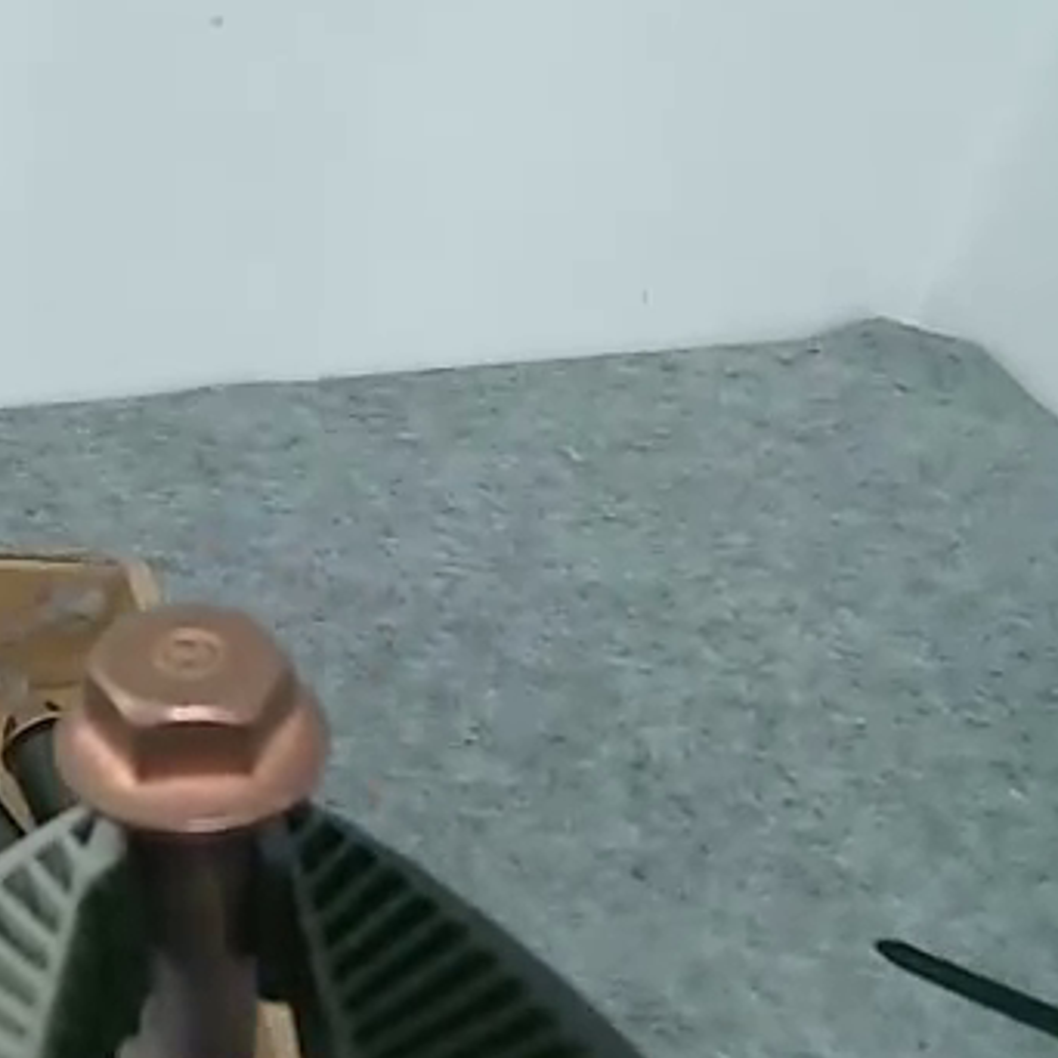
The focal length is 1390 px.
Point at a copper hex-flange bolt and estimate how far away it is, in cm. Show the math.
Location: (190, 731)
Endpoints: (183, 833), (203, 609)
Size in pixels = √((203 - 183)² + (833 - 609)²) = 225 px
Actual size ≈ 1.8 cm
Distance = focal length × actual size / size in pixels = 1390 × 1.8 / 225 = 11.1 cm
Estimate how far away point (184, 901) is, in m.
0.120
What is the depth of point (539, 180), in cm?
50.3
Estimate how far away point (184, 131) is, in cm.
42.7
